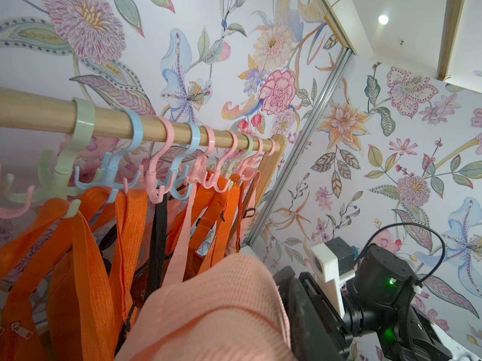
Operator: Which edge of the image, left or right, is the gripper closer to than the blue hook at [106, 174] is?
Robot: right
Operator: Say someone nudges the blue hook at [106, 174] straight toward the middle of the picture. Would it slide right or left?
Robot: right
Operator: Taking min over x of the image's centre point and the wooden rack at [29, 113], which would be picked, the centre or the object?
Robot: the object
